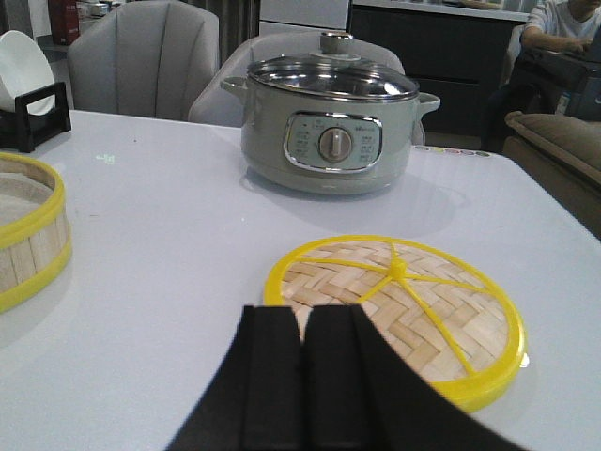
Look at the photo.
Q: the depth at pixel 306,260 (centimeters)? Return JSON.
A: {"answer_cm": 43.2}
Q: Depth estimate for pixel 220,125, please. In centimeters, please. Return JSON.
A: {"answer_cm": 94.4}
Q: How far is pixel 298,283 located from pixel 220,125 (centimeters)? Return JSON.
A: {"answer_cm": 61.6}
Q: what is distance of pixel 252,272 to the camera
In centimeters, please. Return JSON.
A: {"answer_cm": 45.0}
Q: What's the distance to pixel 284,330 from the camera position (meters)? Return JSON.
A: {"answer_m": 0.099}
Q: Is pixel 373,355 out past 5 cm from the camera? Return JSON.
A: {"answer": true}
